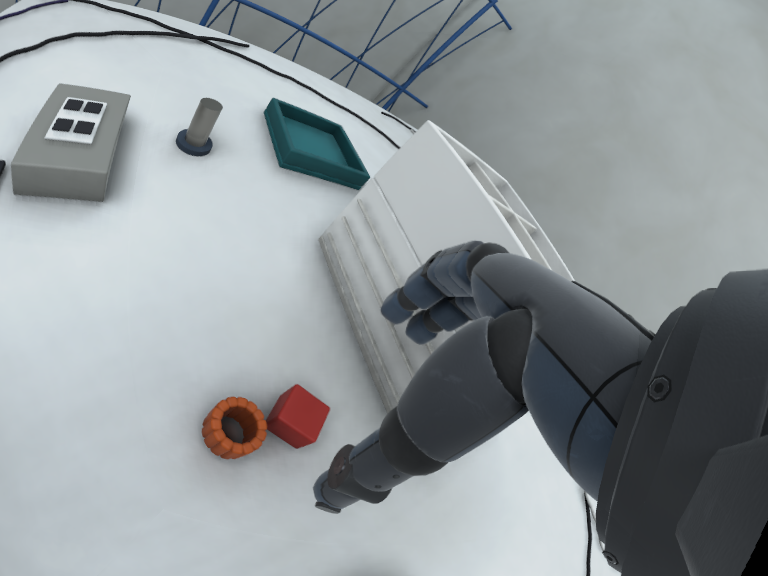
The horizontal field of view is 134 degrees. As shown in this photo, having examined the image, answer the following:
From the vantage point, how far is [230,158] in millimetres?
299

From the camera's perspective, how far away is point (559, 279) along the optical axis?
7.5 cm

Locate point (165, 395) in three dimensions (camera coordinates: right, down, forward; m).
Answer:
(-0.125, 0.061, 0.151)

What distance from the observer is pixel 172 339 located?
172 mm

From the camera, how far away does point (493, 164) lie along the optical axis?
143.9 centimetres

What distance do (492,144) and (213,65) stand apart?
137.2cm

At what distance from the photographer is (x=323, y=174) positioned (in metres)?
0.39

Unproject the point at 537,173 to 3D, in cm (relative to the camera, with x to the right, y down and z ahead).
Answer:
(68.7, -51.2, 129.4)

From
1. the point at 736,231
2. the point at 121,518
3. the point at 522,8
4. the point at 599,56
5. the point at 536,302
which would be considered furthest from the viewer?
the point at 522,8

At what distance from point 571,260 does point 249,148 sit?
1276 millimetres

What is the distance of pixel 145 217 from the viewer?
197 mm

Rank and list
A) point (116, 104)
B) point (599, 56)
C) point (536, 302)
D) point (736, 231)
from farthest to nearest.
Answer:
1. point (599, 56)
2. point (736, 231)
3. point (116, 104)
4. point (536, 302)

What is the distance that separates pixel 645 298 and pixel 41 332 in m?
1.49

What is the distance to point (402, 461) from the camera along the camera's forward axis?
0.08 meters

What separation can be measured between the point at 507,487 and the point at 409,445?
31.3cm

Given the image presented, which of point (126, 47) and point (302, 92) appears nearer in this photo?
point (126, 47)

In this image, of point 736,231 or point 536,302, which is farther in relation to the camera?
point 736,231

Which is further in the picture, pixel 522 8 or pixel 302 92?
pixel 522 8

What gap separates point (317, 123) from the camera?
44.6 cm

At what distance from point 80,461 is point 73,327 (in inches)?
2.98

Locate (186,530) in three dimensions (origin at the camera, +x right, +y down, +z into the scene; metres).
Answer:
(-0.102, 0.126, 0.115)

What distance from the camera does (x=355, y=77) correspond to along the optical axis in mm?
1778

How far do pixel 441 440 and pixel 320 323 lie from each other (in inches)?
8.00
